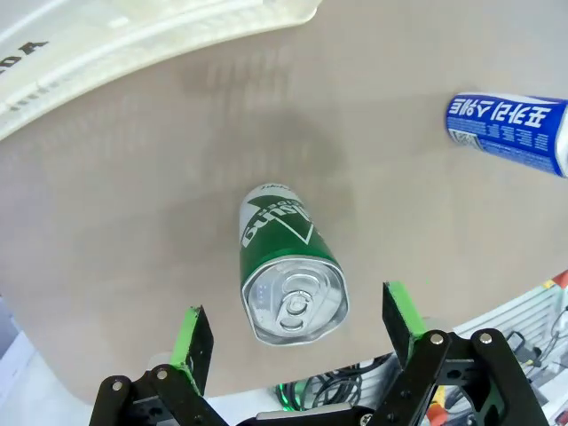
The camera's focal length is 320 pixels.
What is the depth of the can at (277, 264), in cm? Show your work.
True size ≈ 4.5 cm
Edge pixels: (240, 270), (332, 256)
Apparent size = √((332 − 240)² + (270 − 256)²) = 93 px
Depth = focal length × true size ÷ apparent size = 320 × 4.5 ÷ 93 = 15.5 cm
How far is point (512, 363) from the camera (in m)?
0.08
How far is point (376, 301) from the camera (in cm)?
31.8
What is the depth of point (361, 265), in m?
0.30
